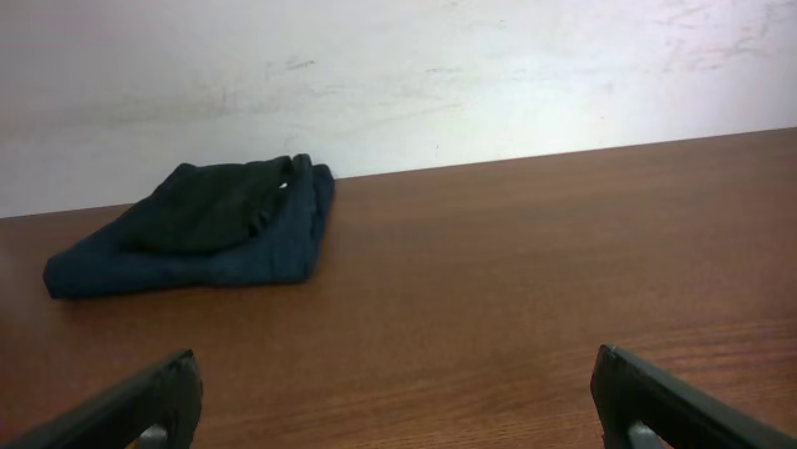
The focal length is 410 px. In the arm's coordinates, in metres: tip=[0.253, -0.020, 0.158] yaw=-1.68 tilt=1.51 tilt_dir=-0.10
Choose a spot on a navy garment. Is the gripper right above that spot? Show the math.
Navy garment: at (92, 270)
Where the gripper would land: below the picture
Error right in the picture ≈ -0.311 m
Error up in the picture ≈ 0.251 m
Picture right, in the arm's axes = (cos(yaw), sin(yaw)) = (cos(-1.68), sin(-1.68)) = (-0.109, -0.994)
Picture up, in the arm's axes = (-sin(yaw), cos(yaw)) = (0.994, -0.109)
Move = error right * picture right + error up * picture up = -0.311 * (-0.109, -0.994) + 0.251 * (0.994, -0.109) = (0.283, 0.282) m
Target = tip + move = (0.253, -0.020) + (0.283, 0.282) = (0.536, 0.262) m
Distance to move = sqrt(0.283^2 + 0.282^2) = 0.400 m
Lined up (within 0.02 m)? 0.400 >= 0.02, so no
